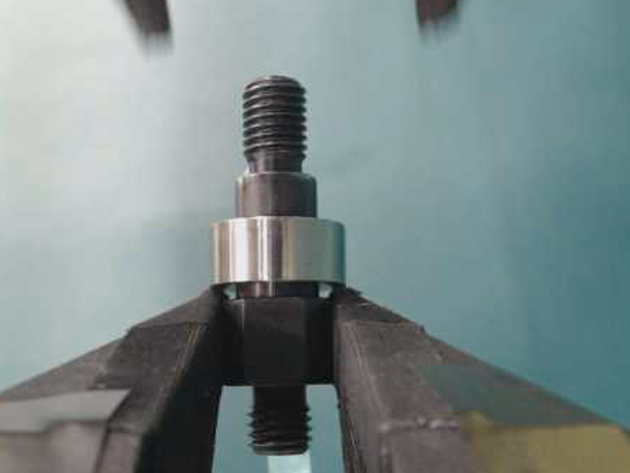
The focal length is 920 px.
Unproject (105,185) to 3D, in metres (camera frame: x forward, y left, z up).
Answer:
(0.285, 0.065, 0.016)

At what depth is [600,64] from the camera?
29.4 centimetres

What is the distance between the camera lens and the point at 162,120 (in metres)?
0.30

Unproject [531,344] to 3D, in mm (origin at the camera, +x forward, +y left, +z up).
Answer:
(248, -58, -29)

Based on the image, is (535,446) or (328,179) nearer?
(535,446)

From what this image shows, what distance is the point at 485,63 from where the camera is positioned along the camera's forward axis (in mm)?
297

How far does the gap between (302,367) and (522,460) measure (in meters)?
0.08

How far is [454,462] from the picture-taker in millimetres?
70

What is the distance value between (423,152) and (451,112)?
0.02 metres

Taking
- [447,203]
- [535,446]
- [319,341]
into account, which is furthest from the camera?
[447,203]

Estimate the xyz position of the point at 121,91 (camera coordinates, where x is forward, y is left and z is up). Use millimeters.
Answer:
(304, 63, 47)

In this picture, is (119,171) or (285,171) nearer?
(285,171)

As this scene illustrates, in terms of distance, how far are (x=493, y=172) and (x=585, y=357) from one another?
62 millimetres

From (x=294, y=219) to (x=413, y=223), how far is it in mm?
123

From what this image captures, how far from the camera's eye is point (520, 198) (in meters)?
0.27

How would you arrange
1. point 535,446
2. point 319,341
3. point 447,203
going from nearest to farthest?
point 535,446 → point 319,341 → point 447,203

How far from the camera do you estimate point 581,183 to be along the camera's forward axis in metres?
0.27

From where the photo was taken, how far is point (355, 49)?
0.30m

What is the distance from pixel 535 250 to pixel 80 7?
0.590 feet

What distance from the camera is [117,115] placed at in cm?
29.9

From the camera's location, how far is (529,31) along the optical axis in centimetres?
30.3

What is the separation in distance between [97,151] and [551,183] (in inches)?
5.50

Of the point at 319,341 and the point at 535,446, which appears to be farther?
the point at 319,341
